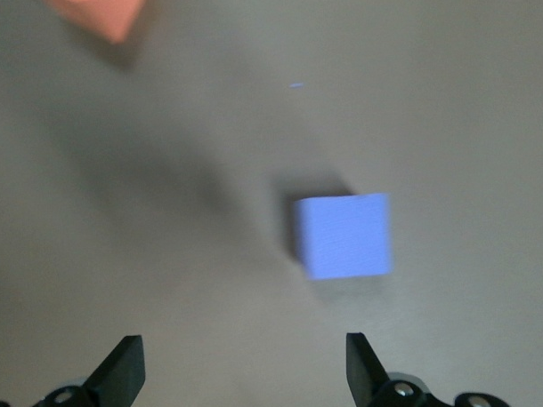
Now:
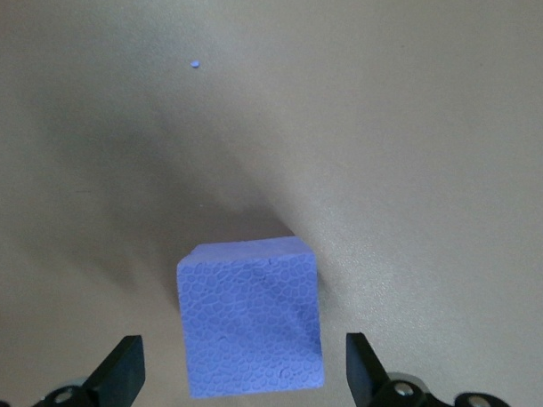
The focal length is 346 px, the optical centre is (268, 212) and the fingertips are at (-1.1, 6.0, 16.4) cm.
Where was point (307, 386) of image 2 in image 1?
[379, 272]
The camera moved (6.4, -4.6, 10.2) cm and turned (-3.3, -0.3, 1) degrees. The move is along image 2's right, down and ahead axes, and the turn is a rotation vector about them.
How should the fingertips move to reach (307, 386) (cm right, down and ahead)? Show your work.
Match in image 1: (379, 272)
Lens distortion: small
Without the rotation = (379, 272) rotated by (3.3, 0.3, -1) degrees = (381, 250)
Disparity in y = 250 − 386 = -136 px
Pixels from centre = 250 − 212 = 38 px
Depth = (focal length × move down − pixels from centre × move ahead) / disparity = (346 × (-4.6) − 38 × 10.2) / (-136) = (-1591.6 − 387.6) / (-136) = -1979.2 / (-136) = 14.6 cm
Right of the camera = (x − centre x) × depth / focal length = (307 − 268) × 14.6 / 346 = 1.6 cm
Down from the camera = (y − centre y) × depth / focal length = (386 − 212) × 14.6 / 346 = 7.3 cm
From the fingertips = (right, down, depth) − fingertips = (1.6, 7.3, 14.6) − (-1.1, 6.0, 16.4) = (2.7, 1.3, -1.8) cm
Is that point where the fingertips would close? maybe
